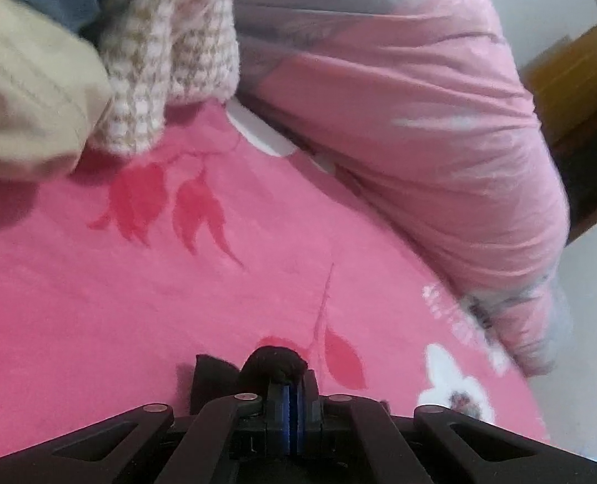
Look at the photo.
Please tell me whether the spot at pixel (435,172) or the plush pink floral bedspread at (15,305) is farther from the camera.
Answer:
The spot at pixel (435,172) is further away.
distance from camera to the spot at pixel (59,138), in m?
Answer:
It's roughly 0.12 m from the lens.
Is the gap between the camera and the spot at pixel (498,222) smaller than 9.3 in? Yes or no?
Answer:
No.
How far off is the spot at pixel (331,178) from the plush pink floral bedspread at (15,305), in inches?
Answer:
That's roughly 16 in.
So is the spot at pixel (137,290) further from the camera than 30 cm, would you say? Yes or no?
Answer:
No.
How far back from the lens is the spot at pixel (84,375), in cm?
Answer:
I'd estimate 13 cm.
